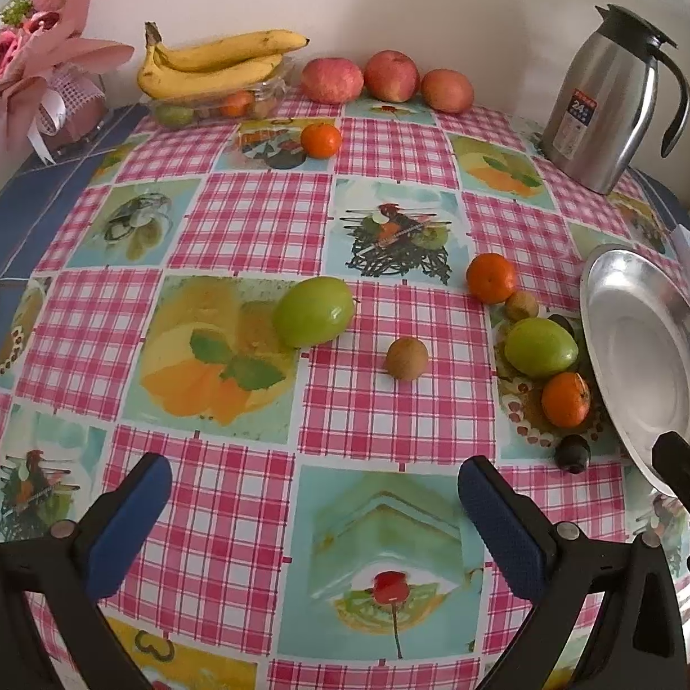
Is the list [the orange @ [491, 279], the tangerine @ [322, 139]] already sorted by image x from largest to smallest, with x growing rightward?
Yes.
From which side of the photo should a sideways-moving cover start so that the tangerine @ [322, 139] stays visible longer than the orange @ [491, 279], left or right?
Right.
